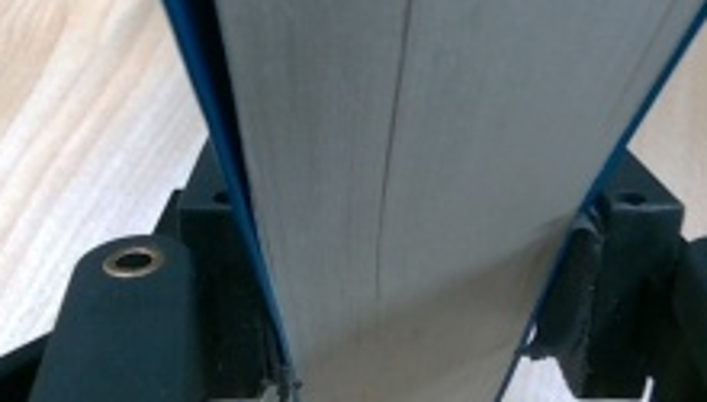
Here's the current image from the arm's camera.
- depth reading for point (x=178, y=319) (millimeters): 65
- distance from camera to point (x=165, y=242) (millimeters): 77
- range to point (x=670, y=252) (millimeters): 84
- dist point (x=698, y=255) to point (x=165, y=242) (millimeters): 58
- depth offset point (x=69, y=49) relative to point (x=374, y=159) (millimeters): 198
